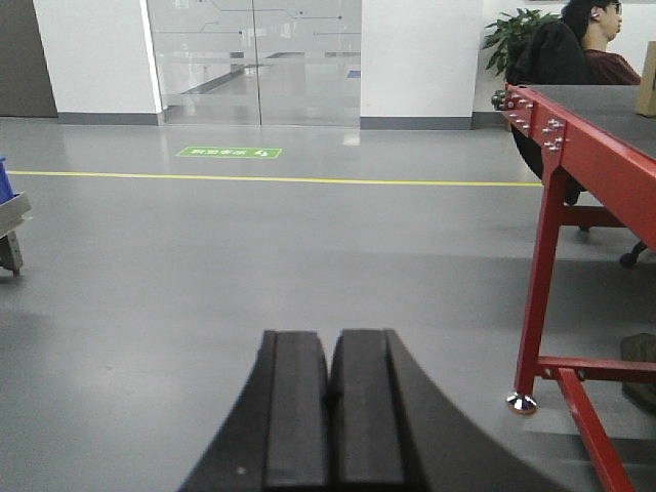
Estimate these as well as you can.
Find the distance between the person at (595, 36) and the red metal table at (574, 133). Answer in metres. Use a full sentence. A string stretched from the person at (595, 36) to the red metal table at (574, 133) would measure 1.489 m.
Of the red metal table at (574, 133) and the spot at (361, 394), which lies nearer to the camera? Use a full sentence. The nearer to the camera, of the red metal table at (574, 133) and the spot at (361, 394), is the spot at (361, 394).
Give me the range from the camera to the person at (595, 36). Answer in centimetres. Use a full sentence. The camera sees the person at (595, 36) at a depth of 222.1 cm.
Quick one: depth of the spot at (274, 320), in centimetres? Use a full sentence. Looking through the camera, the spot at (274, 320) is about 173.2 cm away.
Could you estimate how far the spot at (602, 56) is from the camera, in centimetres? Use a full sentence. The spot at (602, 56) sits 215.0 cm from the camera.
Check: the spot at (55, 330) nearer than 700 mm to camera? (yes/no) no
